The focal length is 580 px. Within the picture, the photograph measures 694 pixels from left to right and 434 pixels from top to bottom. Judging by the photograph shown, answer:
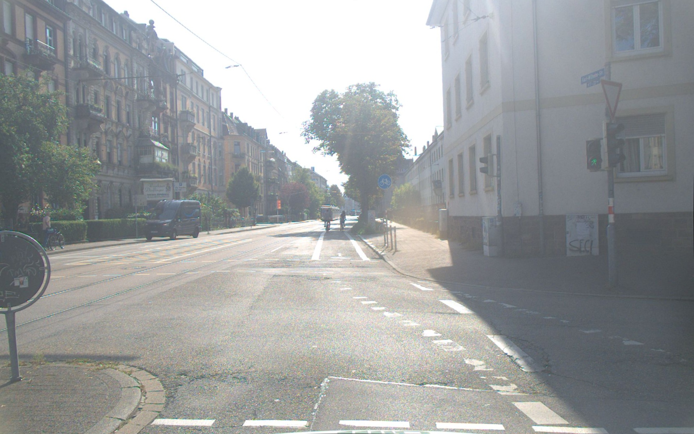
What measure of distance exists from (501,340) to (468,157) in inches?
619

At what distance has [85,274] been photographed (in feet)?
53.0

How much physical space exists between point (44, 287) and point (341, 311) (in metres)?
4.58

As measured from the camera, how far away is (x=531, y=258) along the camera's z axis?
15.4 m

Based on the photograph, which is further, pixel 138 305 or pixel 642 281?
pixel 642 281

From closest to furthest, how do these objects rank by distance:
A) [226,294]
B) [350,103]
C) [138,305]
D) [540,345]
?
[540,345] < [138,305] < [226,294] < [350,103]

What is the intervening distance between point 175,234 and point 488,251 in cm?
2817

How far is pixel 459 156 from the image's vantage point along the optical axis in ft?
79.8

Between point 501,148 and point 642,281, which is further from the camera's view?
point 501,148

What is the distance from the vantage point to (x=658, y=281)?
1123 cm

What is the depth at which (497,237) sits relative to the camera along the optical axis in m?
16.8

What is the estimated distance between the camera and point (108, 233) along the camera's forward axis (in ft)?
124

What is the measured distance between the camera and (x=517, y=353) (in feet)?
20.3

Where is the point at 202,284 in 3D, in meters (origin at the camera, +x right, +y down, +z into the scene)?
(-3.18, 1.43, 12.34)

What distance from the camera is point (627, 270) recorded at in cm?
1275

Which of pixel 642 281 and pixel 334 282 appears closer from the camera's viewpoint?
pixel 642 281

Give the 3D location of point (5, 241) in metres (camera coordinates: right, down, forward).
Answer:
(-3.02, 0.23, 5.08)

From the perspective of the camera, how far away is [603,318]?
7900 mm

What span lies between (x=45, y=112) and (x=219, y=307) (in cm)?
2694

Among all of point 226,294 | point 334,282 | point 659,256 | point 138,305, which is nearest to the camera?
point 138,305

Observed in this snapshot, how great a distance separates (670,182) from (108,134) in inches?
1828

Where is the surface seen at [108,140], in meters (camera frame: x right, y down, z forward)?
(-21.39, -6.09, 51.08)

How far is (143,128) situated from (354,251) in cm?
4228
